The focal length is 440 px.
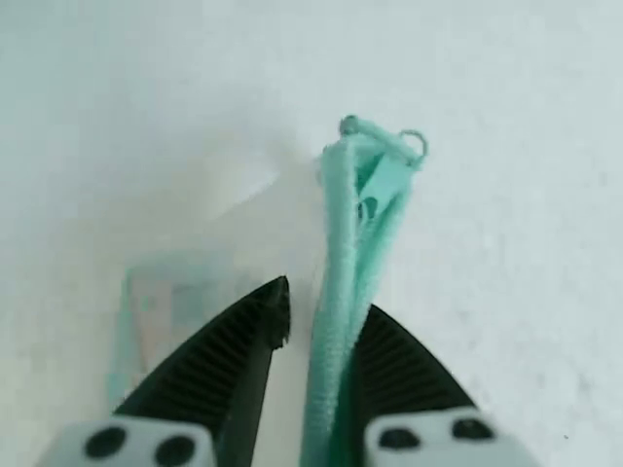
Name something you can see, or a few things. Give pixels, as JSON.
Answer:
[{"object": "small metal ring", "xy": [414, 146]}]

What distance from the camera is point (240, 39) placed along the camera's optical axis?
0.270 meters

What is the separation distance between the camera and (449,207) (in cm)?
25.0

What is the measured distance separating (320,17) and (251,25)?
0.140 ft

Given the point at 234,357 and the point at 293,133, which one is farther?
the point at 293,133

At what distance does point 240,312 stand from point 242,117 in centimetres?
17.3

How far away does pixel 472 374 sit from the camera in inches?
9.54

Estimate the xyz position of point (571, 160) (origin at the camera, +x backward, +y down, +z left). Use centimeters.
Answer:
(-24.6, -4.1, -13.9)

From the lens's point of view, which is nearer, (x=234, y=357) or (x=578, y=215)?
(x=234, y=357)

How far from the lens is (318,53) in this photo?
0.264 m

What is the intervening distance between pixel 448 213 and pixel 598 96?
0.345ft

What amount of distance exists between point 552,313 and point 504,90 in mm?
128

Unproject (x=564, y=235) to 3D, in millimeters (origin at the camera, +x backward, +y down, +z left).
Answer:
(-242, 1, -133)

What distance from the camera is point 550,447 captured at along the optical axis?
238 mm

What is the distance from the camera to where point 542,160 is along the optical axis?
0.814 ft

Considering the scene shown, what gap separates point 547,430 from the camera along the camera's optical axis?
0.782ft

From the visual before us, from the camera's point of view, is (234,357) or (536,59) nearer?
(234,357)

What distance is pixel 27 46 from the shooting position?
0.929 feet
